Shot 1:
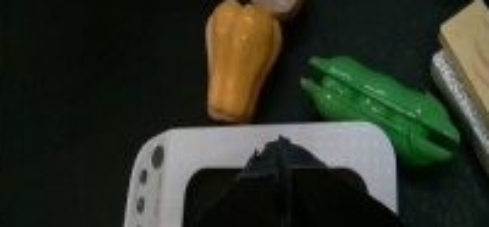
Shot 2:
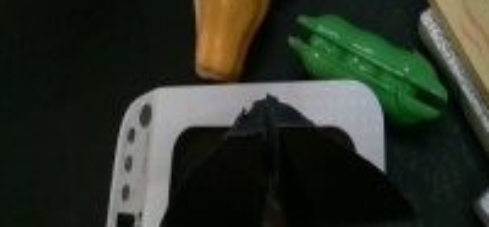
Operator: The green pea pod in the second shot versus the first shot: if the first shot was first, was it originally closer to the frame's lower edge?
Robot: yes
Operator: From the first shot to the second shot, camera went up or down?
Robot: down
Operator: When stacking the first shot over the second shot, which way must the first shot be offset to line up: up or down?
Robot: up
